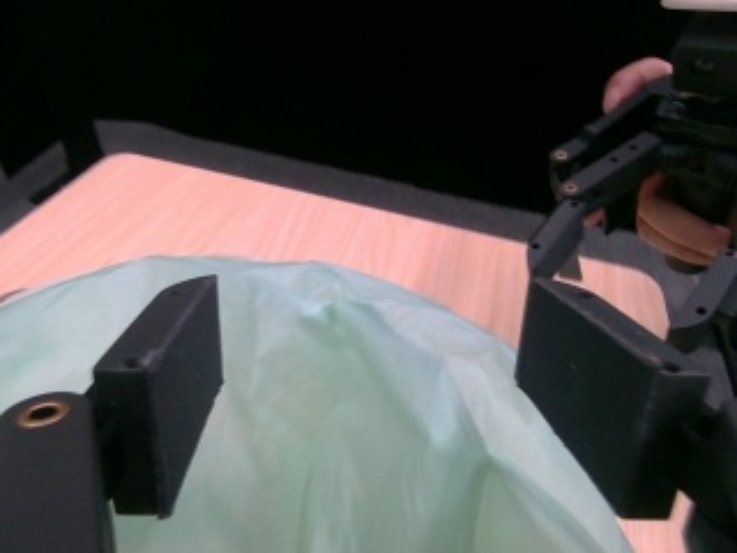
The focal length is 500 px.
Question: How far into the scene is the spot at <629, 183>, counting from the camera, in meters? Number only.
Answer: 0.236

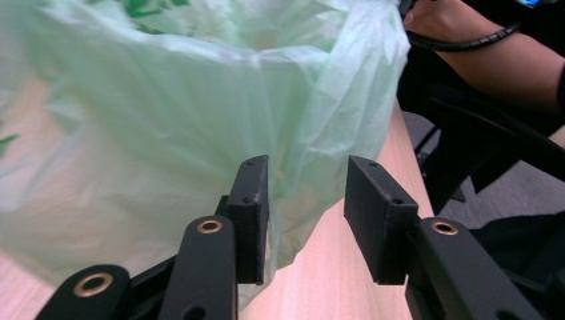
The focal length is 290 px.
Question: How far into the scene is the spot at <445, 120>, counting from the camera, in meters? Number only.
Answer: 0.476

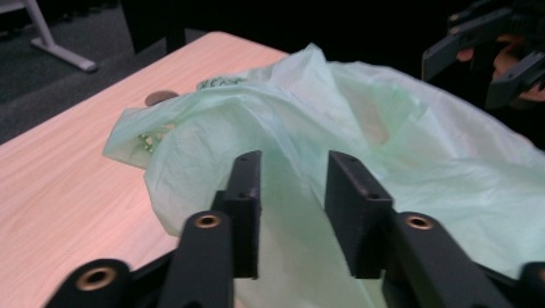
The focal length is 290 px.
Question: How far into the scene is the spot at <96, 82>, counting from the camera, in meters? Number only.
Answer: 1.530

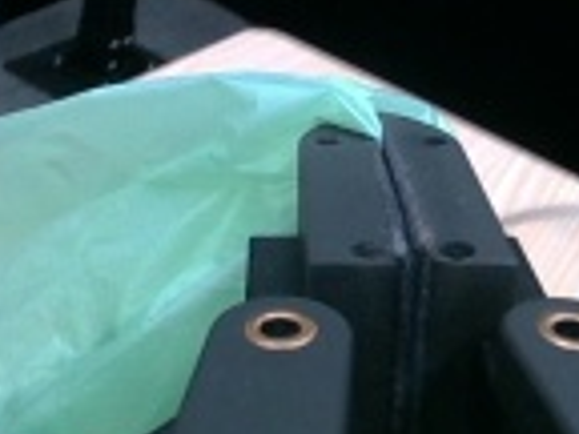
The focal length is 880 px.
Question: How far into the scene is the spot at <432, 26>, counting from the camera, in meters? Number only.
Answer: 1.394

